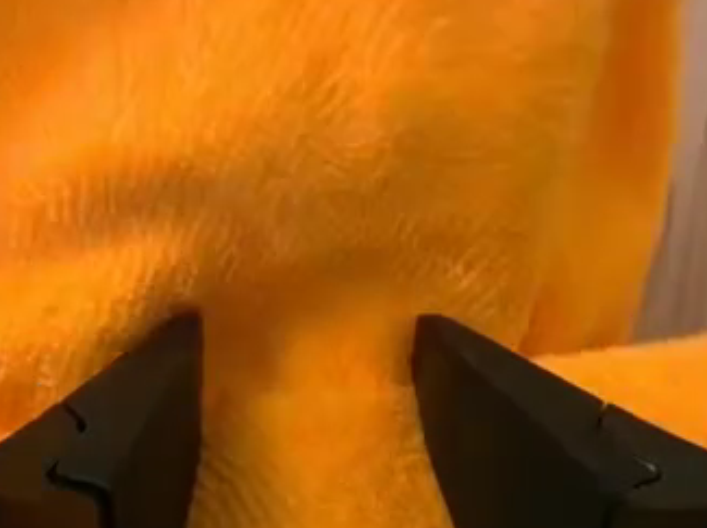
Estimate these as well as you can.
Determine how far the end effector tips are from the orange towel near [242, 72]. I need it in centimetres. Around 4.8 centimetres.
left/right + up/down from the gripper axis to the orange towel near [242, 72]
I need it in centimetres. Left: 1.2 centimetres / up: 3.9 centimetres.
